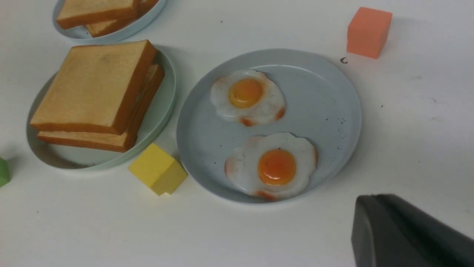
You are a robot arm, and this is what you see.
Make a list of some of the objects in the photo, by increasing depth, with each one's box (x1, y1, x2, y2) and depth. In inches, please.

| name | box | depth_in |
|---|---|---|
| yellow block | [128, 143, 188, 195] | 12.3 |
| fried egg | [224, 132, 318, 201] | 12.5 |
| orange block | [347, 7, 393, 59] | 13.6 |
| gray plate | [177, 49, 361, 204] | 13.8 |
| bread slice | [37, 65, 164, 152] | 14.1 |
| fried egg | [210, 70, 286, 126] | 14.4 |
| bread slice | [30, 40, 156, 134] | 14.7 |
| green block | [0, 158, 10, 187] | 15.0 |
| gray plate | [26, 50, 176, 171] | 15.5 |
| bread slice | [86, 0, 158, 37] | 18.6 |
| gray plate | [52, 0, 167, 45] | 19.6 |

